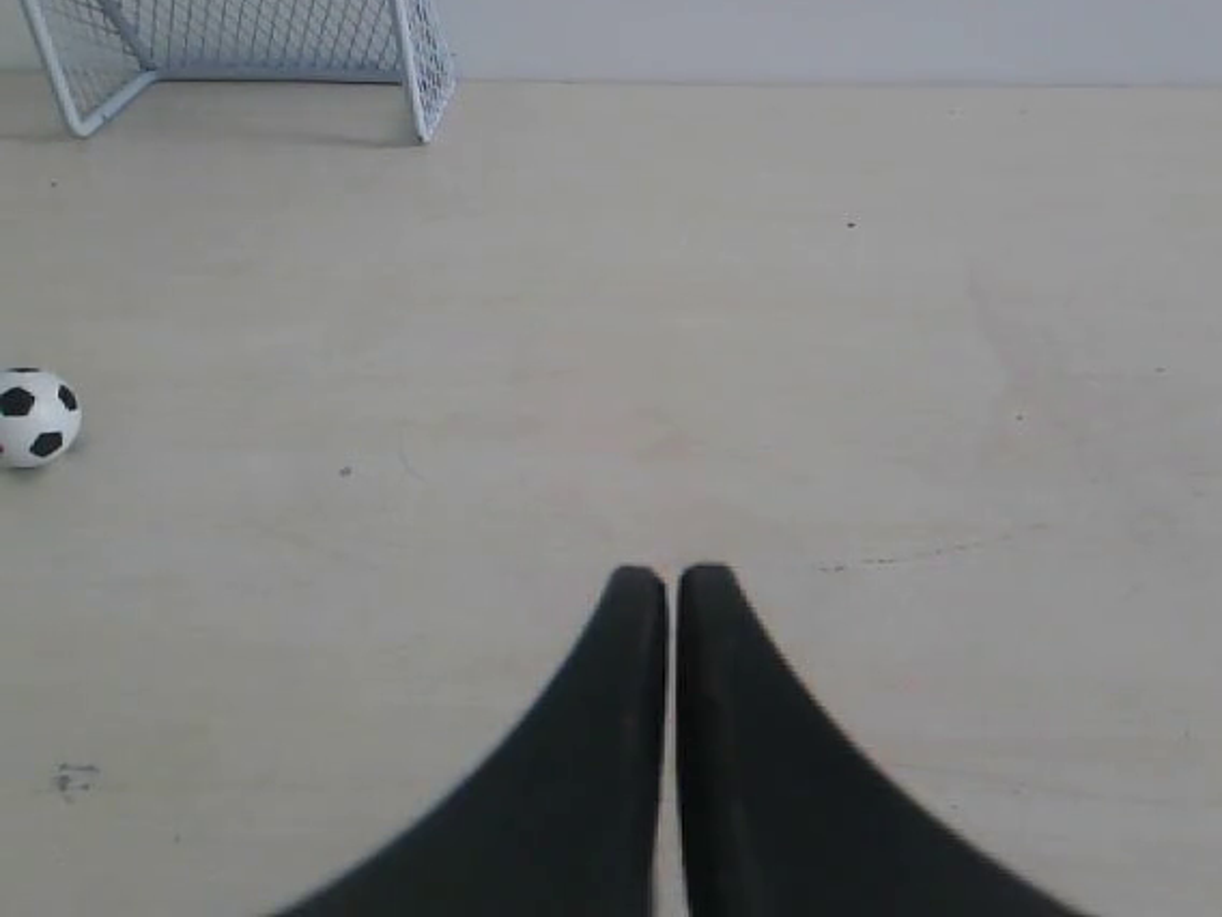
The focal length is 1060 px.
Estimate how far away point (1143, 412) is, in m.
0.414
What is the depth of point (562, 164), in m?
0.581
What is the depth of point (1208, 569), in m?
0.352
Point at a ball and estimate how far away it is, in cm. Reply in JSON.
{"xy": [39, 412], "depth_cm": 37.4}
